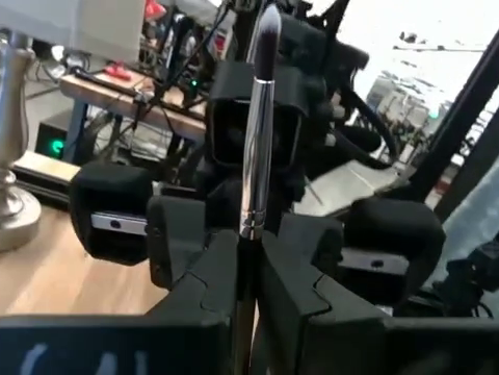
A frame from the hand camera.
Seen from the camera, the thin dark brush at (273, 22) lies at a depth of 85 mm.
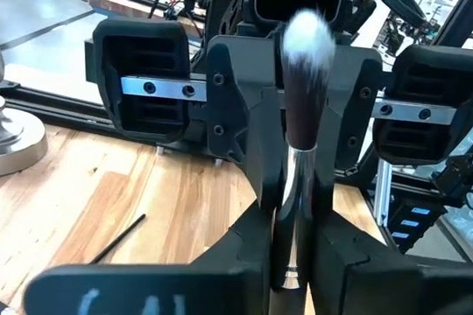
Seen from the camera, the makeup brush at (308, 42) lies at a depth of 66 mm.
